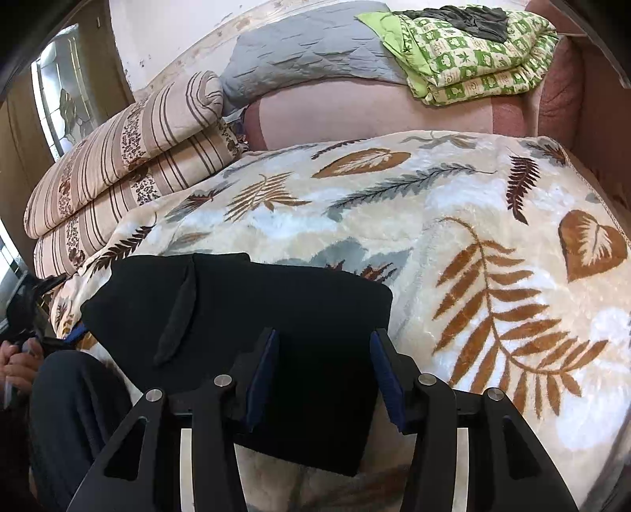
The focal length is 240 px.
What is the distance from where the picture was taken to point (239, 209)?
1.129ft

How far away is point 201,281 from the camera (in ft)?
0.597

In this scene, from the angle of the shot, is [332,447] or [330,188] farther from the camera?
[330,188]

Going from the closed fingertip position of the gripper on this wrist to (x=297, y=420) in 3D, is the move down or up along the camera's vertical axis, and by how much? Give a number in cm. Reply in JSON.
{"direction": "down", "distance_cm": 4.3}

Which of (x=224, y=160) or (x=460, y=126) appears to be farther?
(x=224, y=160)

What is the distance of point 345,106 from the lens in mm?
498

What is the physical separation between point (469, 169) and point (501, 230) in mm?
148

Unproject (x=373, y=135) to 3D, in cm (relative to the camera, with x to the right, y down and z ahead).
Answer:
(12.7, -33.3, 51.8)

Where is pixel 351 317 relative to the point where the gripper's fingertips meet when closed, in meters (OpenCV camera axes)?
(0.016, -0.009, 0.010)

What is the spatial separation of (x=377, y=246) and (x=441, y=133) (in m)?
0.400

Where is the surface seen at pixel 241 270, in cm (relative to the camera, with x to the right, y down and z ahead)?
(-5.9, 0.0, 17.3)

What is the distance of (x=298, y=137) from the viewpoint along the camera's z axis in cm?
58.9

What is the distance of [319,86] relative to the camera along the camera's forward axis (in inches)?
19.49

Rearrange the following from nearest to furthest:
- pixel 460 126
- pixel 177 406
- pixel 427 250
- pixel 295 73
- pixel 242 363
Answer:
pixel 177 406, pixel 242 363, pixel 427 250, pixel 460 126, pixel 295 73

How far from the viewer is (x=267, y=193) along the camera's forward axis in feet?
1.169

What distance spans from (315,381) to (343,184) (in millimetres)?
269

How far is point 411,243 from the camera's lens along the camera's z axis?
205 mm

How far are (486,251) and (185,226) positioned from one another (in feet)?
1.224

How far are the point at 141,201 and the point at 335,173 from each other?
0.457m

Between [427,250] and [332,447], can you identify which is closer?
[332,447]

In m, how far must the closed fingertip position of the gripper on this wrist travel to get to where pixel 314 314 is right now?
0.018

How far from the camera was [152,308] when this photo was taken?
17.9 cm

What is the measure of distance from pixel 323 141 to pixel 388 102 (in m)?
0.201

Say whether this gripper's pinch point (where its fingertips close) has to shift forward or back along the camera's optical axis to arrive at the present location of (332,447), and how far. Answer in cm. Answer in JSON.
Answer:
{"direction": "back", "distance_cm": 2.9}

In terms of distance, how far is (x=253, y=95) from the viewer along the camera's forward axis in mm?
560

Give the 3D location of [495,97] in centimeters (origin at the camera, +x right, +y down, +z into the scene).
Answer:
(39.3, -39.4, 33.2)

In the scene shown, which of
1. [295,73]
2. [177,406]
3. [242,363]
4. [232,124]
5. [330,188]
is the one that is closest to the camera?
[177,406]
